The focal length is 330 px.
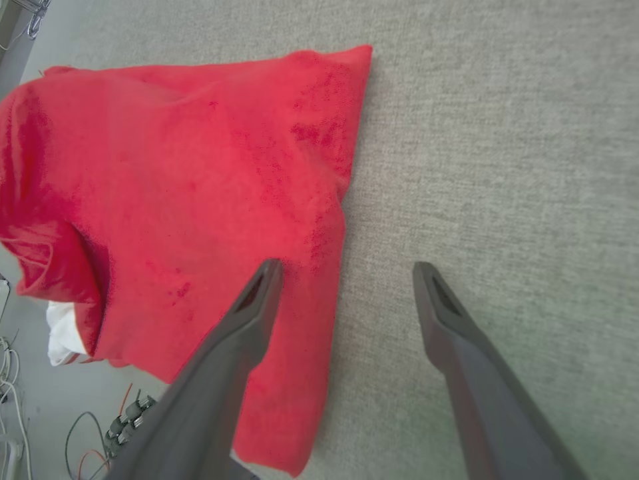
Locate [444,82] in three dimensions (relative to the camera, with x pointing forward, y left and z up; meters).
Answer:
(0.112, -0.044, 0.055)

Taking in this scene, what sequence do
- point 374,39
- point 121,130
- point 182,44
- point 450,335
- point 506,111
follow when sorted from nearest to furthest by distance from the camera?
point 450,335 → point 506,111 → point 374,39 → point 121,130 → point 182,44

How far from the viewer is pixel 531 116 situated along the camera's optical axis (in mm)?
97

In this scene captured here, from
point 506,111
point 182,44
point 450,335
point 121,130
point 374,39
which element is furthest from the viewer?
point 182,44

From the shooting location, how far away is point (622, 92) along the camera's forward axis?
85 mm

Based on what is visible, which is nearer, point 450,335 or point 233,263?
point 450,335

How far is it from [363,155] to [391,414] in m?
0.096

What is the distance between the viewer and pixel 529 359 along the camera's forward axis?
0.093 m

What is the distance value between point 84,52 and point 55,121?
17.3 cm

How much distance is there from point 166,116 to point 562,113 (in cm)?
14.6

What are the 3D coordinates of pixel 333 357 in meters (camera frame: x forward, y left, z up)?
(0.130, -0.006, -0.046)

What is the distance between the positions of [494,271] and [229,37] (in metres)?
0.177

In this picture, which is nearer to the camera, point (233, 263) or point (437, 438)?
point (437, 438)

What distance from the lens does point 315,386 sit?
12.2 centimetres

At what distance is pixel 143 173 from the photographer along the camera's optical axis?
0.149 m

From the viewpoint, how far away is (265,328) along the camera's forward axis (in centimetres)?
8.9

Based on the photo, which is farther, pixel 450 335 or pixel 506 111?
pixel 506 111

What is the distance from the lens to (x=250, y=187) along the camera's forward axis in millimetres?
125

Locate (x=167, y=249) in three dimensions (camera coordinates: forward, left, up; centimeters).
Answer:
(14.9, 6.7, -0.4)

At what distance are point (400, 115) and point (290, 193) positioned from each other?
50 millimetres

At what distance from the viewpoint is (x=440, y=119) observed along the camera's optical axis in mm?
112

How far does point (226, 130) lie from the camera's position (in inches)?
5.06

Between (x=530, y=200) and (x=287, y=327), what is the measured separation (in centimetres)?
9.1
